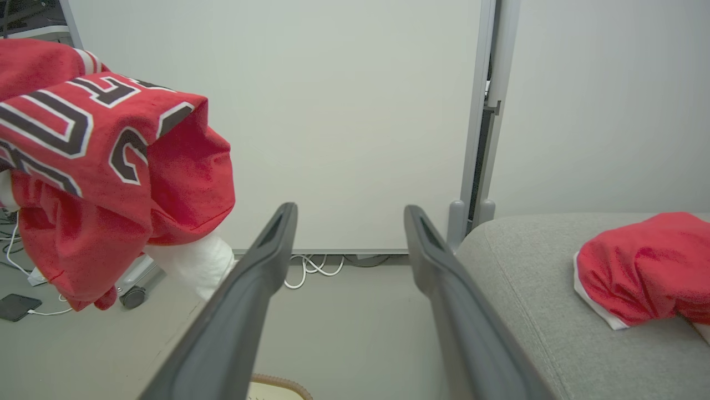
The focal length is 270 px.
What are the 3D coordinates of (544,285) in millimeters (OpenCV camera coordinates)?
(223, 100, 307)

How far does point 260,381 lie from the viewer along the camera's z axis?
42.7 cm

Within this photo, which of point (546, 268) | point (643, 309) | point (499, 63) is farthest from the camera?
point (499, 63)

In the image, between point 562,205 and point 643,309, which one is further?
point 562,205

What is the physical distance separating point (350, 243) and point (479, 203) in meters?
0.389

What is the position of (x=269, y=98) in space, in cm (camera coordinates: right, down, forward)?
(-20.3, -24.9, 66.1)

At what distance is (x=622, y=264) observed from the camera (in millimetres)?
243

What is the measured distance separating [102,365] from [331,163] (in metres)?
0.735

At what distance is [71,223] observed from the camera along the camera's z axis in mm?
144

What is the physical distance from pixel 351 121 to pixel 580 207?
25.96 inches

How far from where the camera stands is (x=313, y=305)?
749 millimetres

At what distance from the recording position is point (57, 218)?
0.140m

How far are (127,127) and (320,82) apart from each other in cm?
55.6

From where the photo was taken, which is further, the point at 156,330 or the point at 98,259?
the point at 156,330

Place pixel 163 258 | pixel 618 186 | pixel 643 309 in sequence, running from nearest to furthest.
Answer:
pixel 163 258
pixel 643 309
pixel 618 186

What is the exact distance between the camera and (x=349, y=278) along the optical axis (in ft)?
2.746

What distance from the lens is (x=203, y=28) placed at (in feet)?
1.977

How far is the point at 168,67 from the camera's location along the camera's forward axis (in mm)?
646

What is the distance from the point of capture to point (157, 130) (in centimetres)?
15.0

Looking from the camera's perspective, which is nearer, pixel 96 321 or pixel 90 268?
pixel 90 268

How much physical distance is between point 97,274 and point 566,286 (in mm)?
420

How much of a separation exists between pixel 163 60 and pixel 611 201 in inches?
47.44

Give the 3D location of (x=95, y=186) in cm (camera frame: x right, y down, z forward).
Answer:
(-12.9, -0.7, 13.2)
